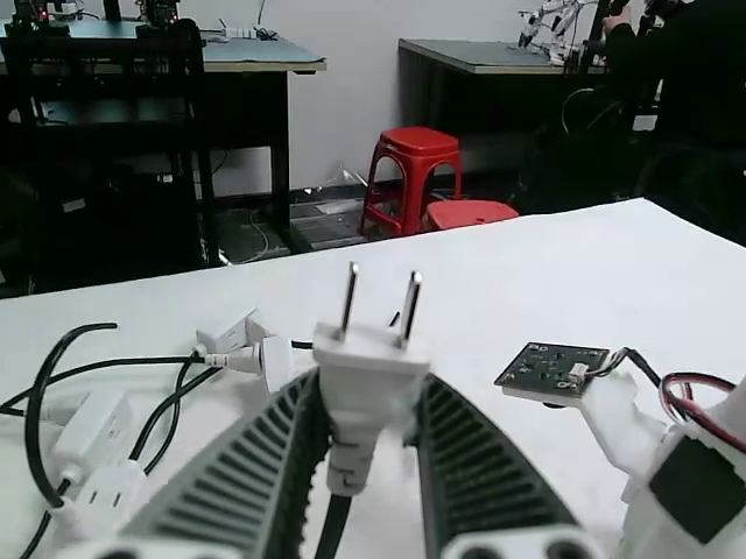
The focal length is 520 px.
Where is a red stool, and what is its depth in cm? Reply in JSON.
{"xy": [447, 214], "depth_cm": 148.0}
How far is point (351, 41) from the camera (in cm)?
217.1
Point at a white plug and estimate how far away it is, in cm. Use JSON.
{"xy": [91, 441], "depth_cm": 28.4}
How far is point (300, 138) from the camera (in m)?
2.263
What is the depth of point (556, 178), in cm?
207.2
